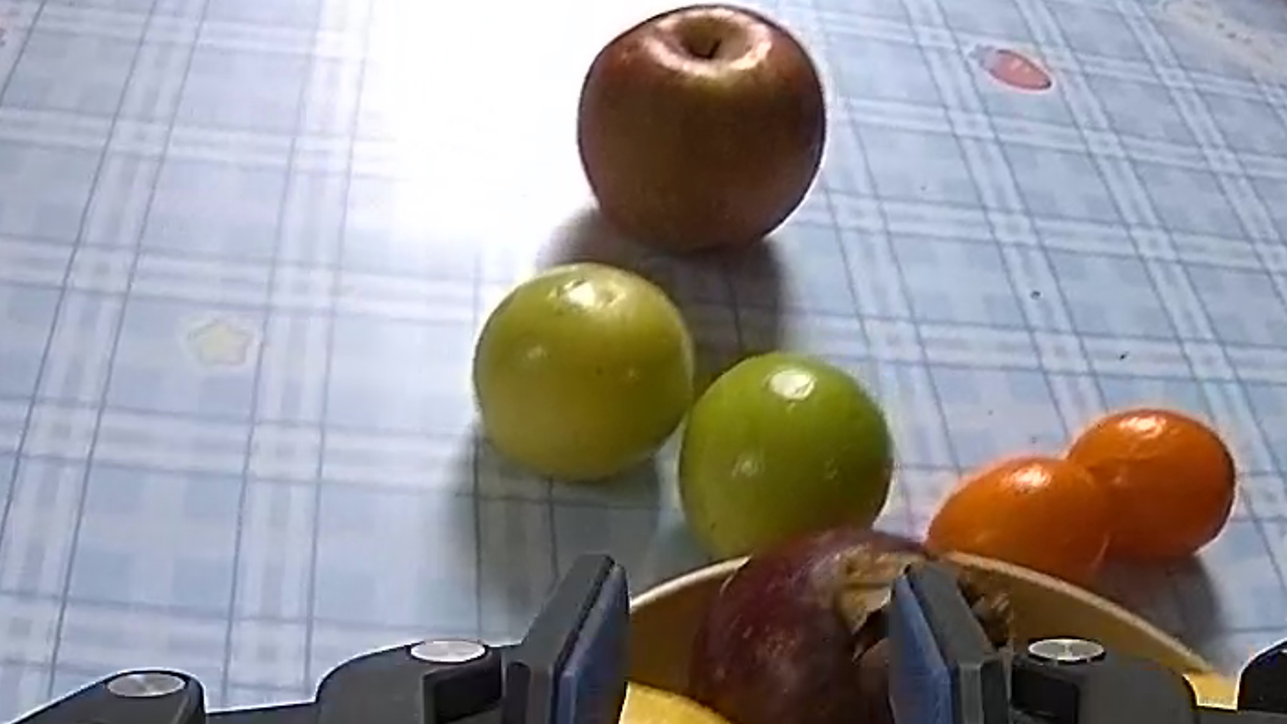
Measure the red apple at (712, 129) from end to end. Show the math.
Real size ≈ 6.2 cm
Endpoints: (579, 129), (825, 129)
Apparent size = 825 - 579 = 246 px
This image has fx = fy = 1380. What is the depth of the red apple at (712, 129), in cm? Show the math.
Depth = focal length × real size / apparent size = 1380 × 6.2 / 246 = 34.8 cm
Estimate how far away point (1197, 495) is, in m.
0.32
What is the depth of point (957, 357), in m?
0.37
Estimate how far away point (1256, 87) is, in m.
0.53
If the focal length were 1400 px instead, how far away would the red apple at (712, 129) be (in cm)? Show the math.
Depth = focal length × real size / apparent size = 1400 × 6.2 / 246 = 35.3 cm
